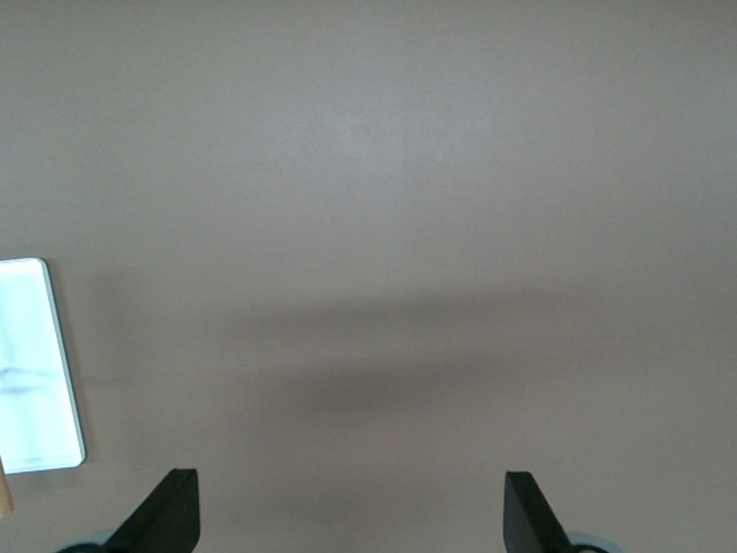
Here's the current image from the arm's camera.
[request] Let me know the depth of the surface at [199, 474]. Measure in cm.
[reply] 60.4 centimetres
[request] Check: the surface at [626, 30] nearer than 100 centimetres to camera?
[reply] yep
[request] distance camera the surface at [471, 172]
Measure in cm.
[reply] 54.6 centimetres
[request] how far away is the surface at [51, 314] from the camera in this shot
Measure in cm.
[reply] 57.6 centimetres
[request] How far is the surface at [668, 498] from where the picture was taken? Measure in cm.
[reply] 59.3 centimetres
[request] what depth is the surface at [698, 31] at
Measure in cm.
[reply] 51.9 centimetres
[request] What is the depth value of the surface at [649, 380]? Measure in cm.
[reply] 57.3 centimetres
